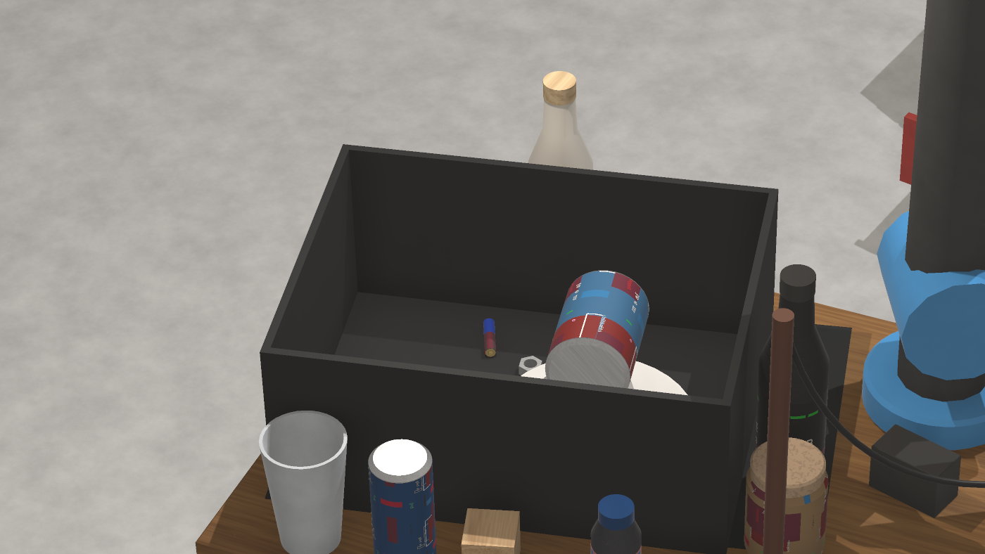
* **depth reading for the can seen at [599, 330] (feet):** 9.1
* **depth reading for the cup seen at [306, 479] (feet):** 8.9
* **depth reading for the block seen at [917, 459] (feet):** 9.2
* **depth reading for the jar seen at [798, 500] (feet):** 8.9
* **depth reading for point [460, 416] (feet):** 9.0
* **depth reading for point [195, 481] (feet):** 13.1
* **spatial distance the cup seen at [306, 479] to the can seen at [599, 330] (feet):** 0.9
